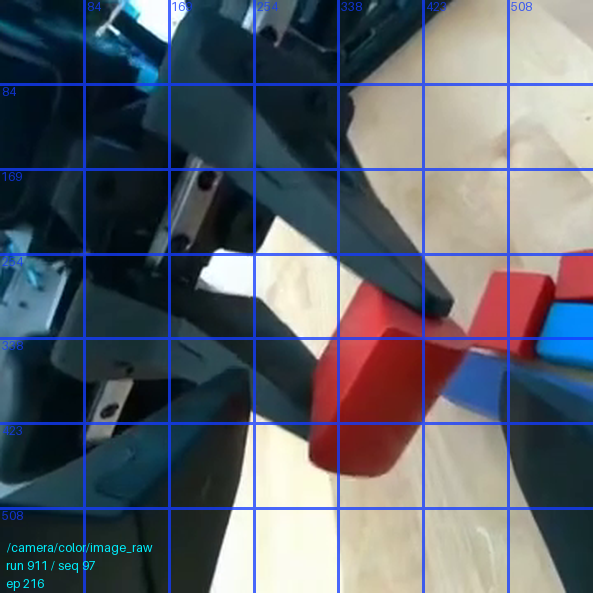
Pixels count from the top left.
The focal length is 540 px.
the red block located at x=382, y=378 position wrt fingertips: left: 1 millimeter, up: 11 millimeters, back: 14 millimeters
